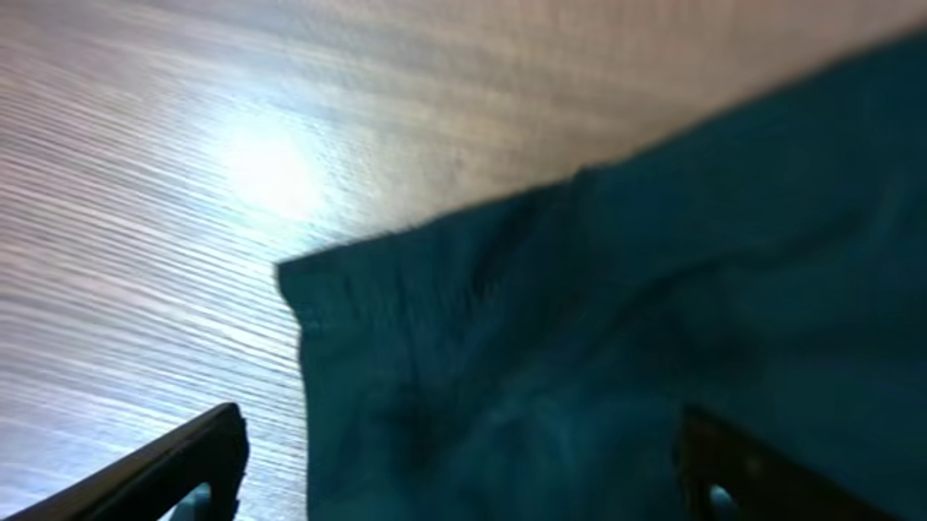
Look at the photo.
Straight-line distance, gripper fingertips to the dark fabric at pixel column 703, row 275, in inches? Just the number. 5.6
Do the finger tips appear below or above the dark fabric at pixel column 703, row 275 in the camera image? below
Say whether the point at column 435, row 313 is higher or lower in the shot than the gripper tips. higher
